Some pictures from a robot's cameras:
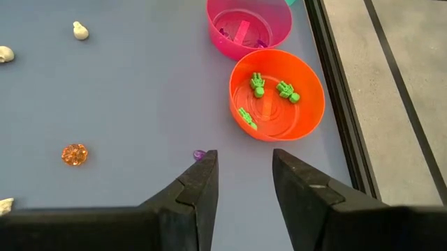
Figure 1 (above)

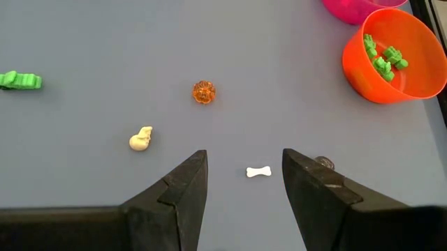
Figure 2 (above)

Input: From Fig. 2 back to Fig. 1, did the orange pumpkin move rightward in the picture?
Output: No
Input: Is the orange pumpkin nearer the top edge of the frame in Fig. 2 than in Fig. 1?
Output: Yes
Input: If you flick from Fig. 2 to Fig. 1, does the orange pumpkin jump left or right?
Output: Left
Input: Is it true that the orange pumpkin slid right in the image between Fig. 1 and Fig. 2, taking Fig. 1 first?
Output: Yes
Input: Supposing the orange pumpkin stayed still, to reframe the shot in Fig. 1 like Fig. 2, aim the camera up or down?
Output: Down
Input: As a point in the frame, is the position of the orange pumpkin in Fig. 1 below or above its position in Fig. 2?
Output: Below
